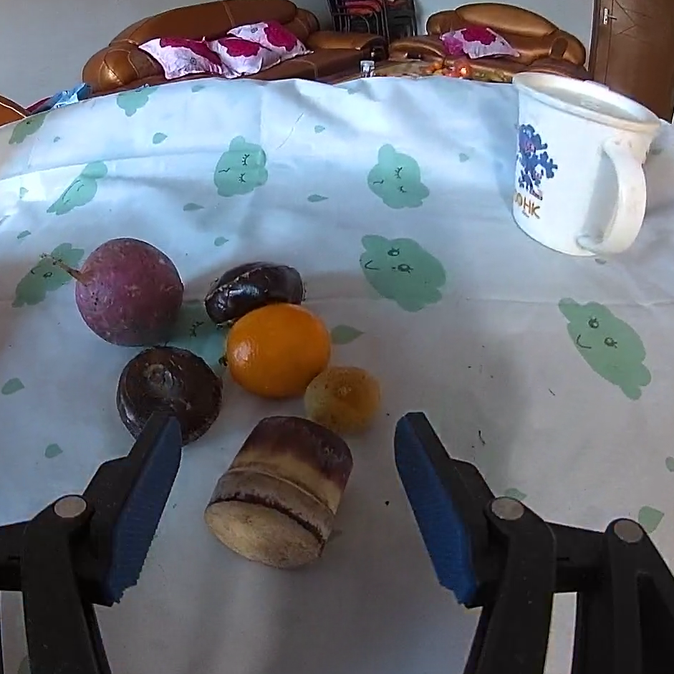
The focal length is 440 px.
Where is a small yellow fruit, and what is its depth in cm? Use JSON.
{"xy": [343, 399], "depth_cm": 14.8}
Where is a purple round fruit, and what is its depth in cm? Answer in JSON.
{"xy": [127, 291], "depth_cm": 17.5}
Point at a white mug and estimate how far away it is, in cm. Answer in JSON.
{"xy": [577, 172], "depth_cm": 19.7}
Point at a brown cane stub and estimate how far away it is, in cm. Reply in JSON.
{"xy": [280, 490], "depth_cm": 11.1}
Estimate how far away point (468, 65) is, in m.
1.756
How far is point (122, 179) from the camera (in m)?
0.342
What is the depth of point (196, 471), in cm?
15.1
